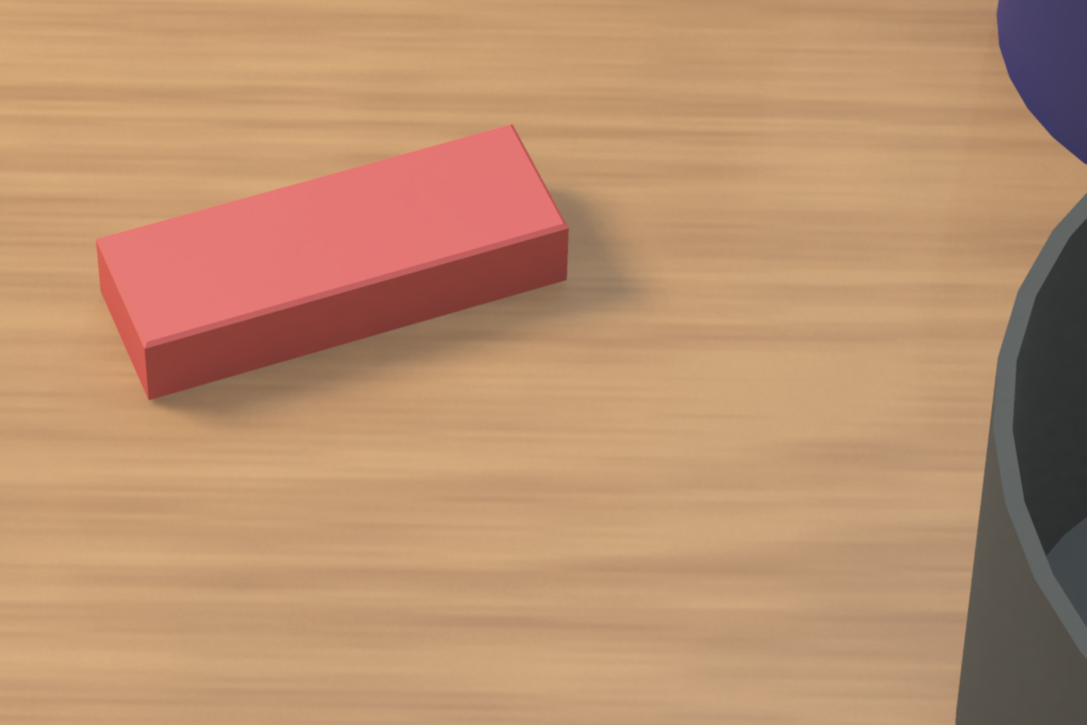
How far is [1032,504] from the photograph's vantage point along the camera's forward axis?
73.4cm

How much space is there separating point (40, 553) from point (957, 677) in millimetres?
165

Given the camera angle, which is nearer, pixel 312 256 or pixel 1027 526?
pixel 1027 526

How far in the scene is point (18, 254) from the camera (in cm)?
80.3

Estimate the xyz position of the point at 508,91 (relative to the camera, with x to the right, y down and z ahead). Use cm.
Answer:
(-0.7, -5.4, 83.4)

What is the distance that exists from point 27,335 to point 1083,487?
19.9 centimetres

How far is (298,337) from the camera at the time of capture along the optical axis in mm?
782

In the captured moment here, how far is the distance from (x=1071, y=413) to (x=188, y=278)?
6.55 inches

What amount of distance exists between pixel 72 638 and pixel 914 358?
0.548 feet

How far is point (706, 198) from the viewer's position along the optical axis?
2.677ft

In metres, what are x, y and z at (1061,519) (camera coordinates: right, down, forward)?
(0.093, 0.028, 0.753)

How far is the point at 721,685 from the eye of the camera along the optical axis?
0.741 meters

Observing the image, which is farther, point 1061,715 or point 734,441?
point 734,441

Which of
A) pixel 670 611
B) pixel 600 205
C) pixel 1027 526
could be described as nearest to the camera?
pixel 1027 526

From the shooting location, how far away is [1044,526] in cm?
74.7

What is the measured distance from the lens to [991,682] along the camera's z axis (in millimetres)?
677

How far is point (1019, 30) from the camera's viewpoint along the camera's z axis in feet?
2.713
